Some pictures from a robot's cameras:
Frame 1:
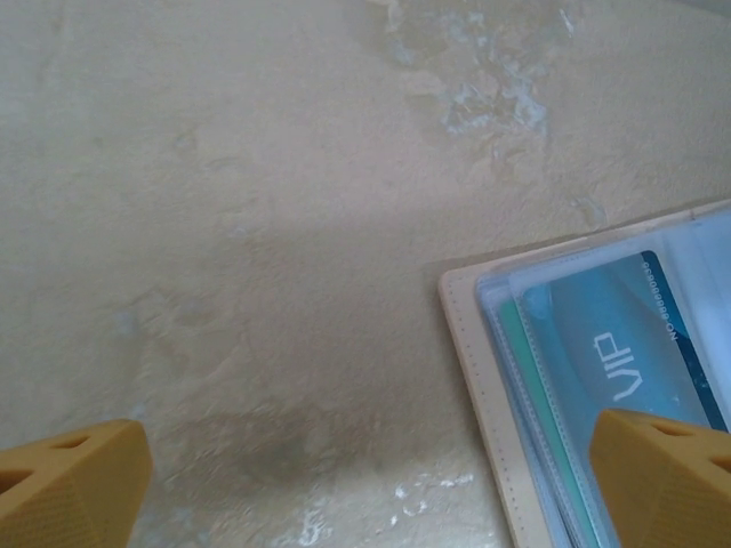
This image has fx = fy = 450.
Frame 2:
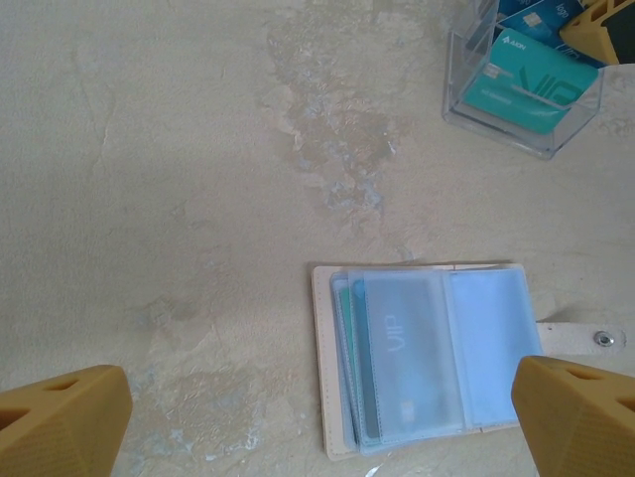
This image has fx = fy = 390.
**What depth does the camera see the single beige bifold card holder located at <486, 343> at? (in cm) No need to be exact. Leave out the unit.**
25

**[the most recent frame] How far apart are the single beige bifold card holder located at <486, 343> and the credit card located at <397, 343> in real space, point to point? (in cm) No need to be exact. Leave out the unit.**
6

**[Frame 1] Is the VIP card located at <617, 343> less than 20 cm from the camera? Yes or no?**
Yes

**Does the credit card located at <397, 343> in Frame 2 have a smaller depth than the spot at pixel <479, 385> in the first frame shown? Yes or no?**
No

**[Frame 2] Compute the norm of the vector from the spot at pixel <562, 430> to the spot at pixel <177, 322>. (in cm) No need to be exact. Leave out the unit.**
18

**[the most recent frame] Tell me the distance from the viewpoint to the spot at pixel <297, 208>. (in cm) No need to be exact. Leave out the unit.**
24

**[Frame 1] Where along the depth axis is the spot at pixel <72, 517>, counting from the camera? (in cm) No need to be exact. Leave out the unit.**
7

